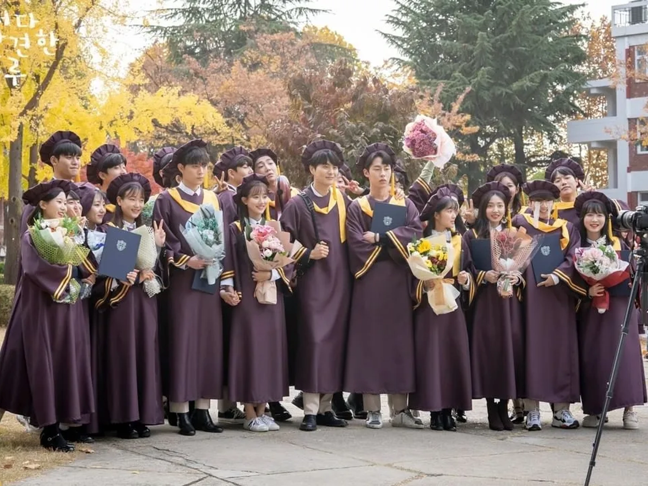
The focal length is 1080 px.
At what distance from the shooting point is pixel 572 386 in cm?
874

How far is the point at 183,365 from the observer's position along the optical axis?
26.6 ft

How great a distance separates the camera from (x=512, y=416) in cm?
924

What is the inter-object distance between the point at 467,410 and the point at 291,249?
1982 mm

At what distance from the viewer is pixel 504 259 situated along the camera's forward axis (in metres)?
8.59

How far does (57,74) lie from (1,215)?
50.4m

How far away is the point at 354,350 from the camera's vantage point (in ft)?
28.4

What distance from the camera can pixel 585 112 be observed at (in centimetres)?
4681

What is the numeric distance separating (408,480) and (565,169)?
12.7 feet

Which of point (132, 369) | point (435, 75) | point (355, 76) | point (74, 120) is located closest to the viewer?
point (132, 369)

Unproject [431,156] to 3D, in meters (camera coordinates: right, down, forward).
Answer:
(0.91, -0.73, 9.12)

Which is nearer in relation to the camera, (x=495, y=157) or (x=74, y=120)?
(x=74, y=120)

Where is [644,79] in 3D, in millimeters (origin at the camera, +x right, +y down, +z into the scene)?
(8606, -4382, 29055)

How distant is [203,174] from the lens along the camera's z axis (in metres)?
8.38

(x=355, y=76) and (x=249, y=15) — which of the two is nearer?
(x=355, y=76)

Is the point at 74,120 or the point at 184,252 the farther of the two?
the point at 74,120

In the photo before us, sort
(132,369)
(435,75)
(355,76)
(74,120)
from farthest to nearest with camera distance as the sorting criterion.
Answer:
(435,75), (355,76), (74,120), (132,369)

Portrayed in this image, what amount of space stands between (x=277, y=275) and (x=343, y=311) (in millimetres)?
696

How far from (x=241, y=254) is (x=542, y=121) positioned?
3387 centimetres

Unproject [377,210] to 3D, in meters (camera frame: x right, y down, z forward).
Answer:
(0.43, -0.26, 8.64)

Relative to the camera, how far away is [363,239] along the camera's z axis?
8573 millimetres

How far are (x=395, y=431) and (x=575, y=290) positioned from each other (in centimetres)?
186

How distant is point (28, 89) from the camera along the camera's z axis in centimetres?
1969
